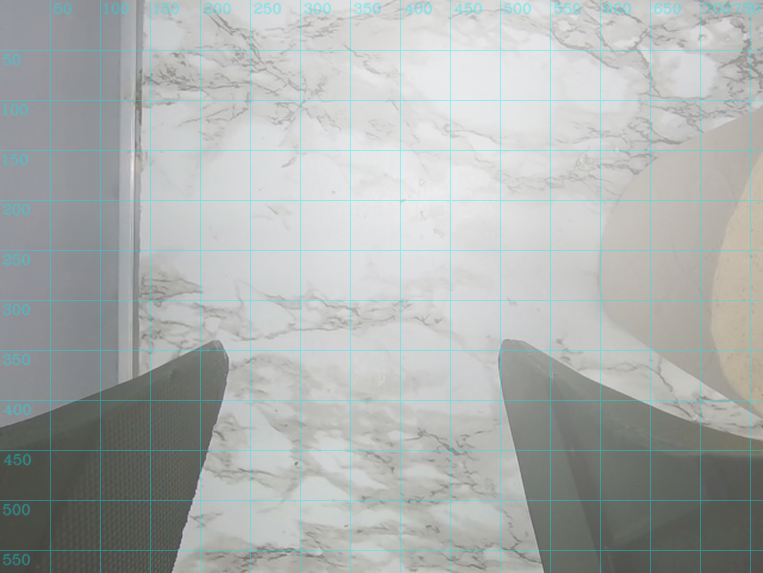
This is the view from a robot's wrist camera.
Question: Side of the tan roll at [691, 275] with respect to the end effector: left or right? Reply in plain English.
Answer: Right for the tan roll at [691, 275].

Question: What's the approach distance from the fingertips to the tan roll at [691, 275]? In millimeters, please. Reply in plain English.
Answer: 16 mm along the approach axis.

